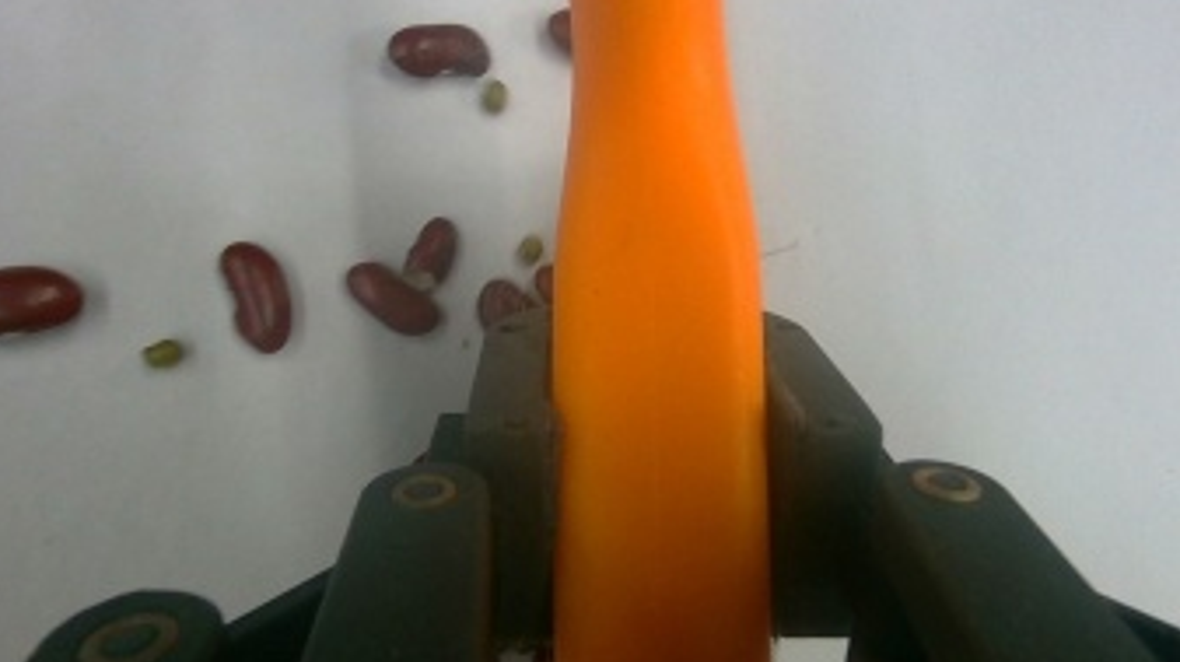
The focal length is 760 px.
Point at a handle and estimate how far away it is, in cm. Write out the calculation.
Pixel: (656, 225)
Opposite edges: (550, 383), (763, 380)
Span in the image = √((763 − 550)² + (383 − 380)²) = 213 px
True span ≈ 2.1 cm
Depth = focal length × true span ÷ span in the image = 760 × 2.1 ÷ 213 = 7.5 cm
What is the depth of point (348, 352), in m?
0.118
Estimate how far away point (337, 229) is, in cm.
11.8
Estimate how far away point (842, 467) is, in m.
0.072
